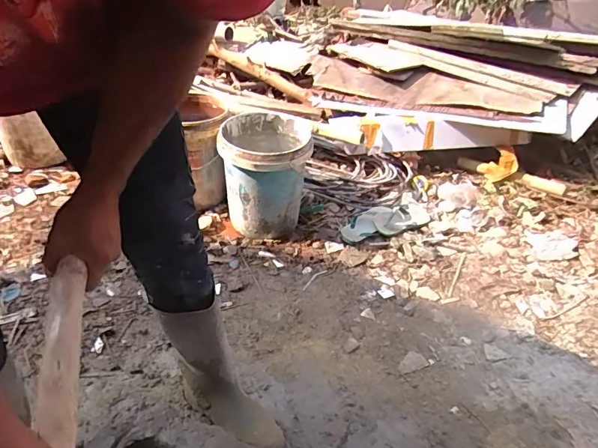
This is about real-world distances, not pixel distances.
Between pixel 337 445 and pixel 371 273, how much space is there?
0.591 metres

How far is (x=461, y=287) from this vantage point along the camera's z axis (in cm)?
136.8

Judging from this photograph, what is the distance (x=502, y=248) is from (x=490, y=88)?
31.37 inches

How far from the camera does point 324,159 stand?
1.963m

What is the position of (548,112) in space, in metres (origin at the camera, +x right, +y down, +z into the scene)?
(1.085, -0.483, 1.829)

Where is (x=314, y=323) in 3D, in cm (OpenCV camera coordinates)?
(4.4, 28.5, 121.1)

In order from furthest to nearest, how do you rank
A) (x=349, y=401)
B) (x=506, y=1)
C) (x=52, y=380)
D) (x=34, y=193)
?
(x=506, y=1)
(x=34, y=193)
(x=349, y=401)
(x=52, y=380)

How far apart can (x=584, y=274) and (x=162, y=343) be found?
138.9cm

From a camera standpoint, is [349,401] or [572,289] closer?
[349,401]

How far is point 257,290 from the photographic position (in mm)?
1305

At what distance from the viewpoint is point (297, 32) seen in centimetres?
260.7

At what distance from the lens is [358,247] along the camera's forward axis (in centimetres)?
147.5

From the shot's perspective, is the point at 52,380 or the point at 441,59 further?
the point at 441,59

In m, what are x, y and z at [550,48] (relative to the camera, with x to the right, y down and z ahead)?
(1.134, -0.793, 1.901)

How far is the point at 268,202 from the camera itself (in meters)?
1.428

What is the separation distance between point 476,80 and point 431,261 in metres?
0.987

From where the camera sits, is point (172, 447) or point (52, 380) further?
point (172, 447)

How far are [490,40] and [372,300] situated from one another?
4.869ft

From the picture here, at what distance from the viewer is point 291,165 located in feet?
4.340

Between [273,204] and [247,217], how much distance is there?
0.330ft

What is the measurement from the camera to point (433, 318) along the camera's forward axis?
1263mm

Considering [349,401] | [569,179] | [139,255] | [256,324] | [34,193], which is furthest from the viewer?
[569,179]

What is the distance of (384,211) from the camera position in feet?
5.214
